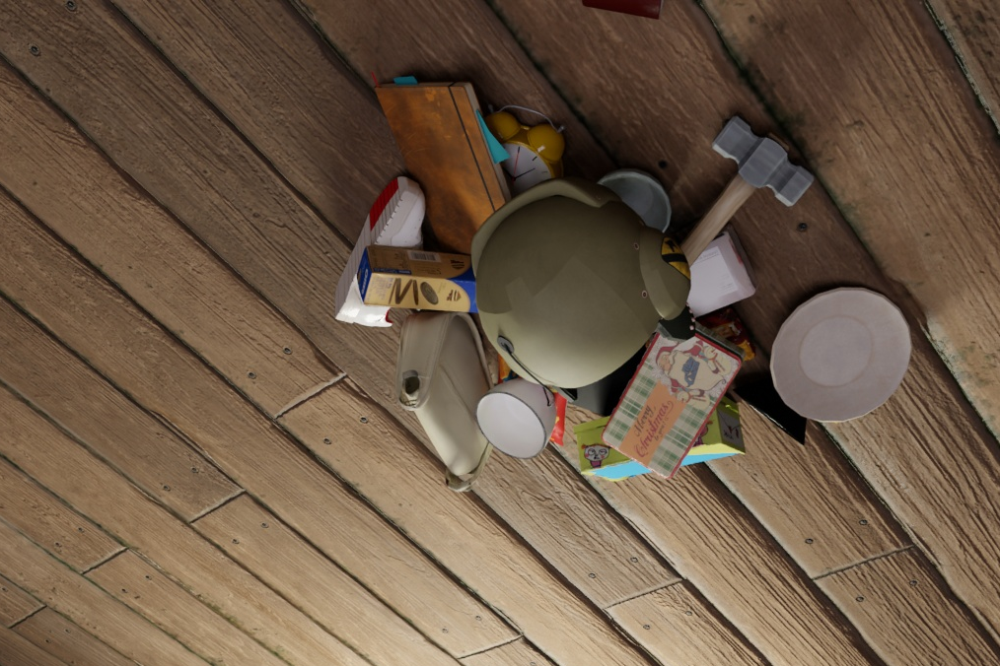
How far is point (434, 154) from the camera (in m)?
1.103
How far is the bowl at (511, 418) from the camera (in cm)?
129.1
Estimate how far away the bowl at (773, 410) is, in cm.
125.8
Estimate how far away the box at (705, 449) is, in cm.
130.5
